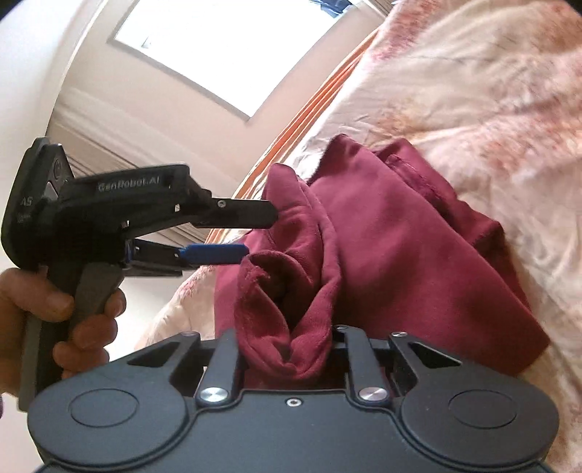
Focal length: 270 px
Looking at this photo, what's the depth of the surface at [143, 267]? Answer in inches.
Its depth is about 6.6in.

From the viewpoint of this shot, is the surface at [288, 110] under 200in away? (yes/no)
yes

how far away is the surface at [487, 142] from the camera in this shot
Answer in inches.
It's 6.1in away.

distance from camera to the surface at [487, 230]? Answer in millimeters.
Somewhere near 125mm.

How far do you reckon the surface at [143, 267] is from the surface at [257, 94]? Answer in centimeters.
About 240.5cm apart.

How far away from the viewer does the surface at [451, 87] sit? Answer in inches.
I'd estimate 8.0in.

